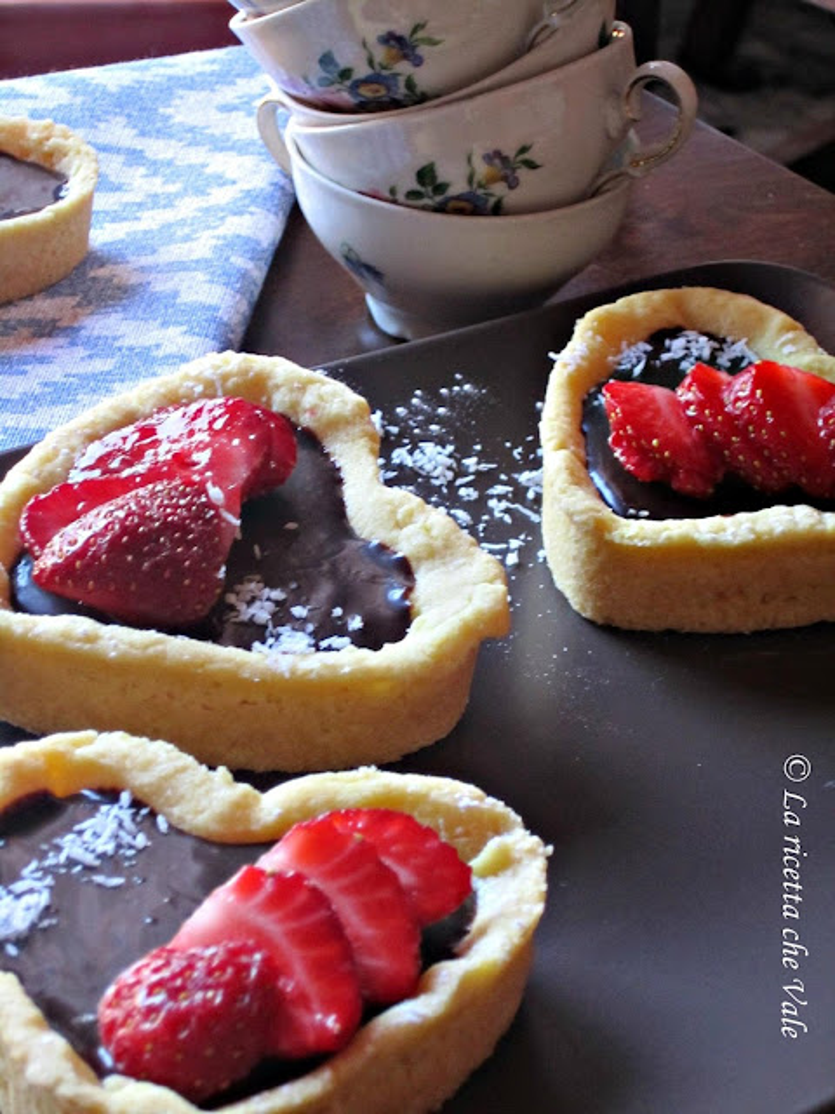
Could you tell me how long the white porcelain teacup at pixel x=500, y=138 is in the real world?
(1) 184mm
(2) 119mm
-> (2) 119mm
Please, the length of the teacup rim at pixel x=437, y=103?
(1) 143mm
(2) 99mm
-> (2) 99mm
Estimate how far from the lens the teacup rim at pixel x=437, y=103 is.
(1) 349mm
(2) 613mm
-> (2) 613mm
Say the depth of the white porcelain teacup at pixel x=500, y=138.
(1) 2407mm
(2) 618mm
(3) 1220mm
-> (2) 618mm
